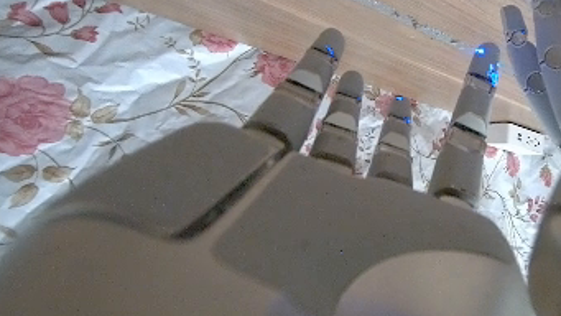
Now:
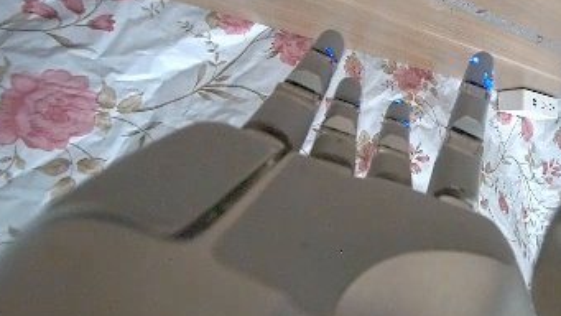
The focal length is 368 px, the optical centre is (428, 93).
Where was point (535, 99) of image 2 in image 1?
[520, 134]
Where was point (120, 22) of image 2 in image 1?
[104, 34]
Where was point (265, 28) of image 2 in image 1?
[249, 48]
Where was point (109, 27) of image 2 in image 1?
[92, 38]
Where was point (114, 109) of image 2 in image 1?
[87, 118]
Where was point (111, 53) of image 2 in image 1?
[90, 63]
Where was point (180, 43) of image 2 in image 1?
[161, 58]
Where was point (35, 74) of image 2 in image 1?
[11, 79]
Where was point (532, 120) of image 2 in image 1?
[518, 155]
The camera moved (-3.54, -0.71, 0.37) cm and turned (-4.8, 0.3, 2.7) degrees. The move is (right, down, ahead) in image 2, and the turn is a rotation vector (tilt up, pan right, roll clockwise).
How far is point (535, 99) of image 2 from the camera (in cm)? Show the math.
Same point in image 1: (520, 134)
Lens distortion: small
Without the rotation = (520, 134) rotated by (4.8, -0.3, -2.7) degrees = (519, 99)
Shift in x = 519 - 535 = -16 px
Pixels from centre = 519 - 428 = 91 px
Depth = (focal length * move right - pixels from centre * move ahead) / shift = (368 * (-3.54) - 91 * 0.37) / (-16) = (-1302.72 - 33.67) / (-16) = -1336.39 / (-16) = 83.5 cm
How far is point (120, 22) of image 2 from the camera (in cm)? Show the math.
Same point in image 1: (104, 34)
Lens distortion: small
Without the rotation = (104, 34) rotated by (4.8, -0.3, -2.7) degrees = (92, 17)
Shift in x = 92 - 120 = -28 px
Pixels from centre = 92 - 428 = -336 px
Depth = (focal length * move right - pixels from centre * move ahead) / shift = (368 * (-3.54) - (-336) * 0.37) / (-28) = (-1302.72 - (-124.32)) / (-28) = -1178.4 / (-28) = 42.1 cm
